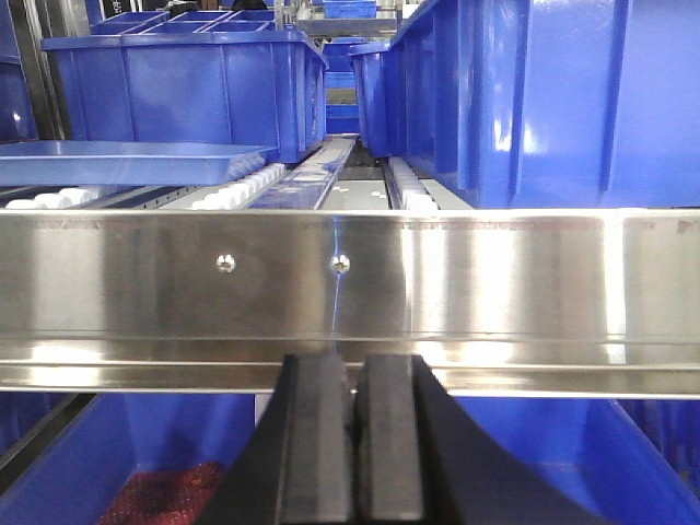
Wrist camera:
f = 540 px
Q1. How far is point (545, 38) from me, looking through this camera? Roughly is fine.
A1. 0.33 metres

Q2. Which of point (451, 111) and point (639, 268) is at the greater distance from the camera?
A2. point (451, 111)

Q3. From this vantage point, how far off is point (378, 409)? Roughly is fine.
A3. 0.09 metres

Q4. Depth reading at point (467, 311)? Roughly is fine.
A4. 0.28 metres

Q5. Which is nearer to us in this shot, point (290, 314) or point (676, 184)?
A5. point (290, 314)

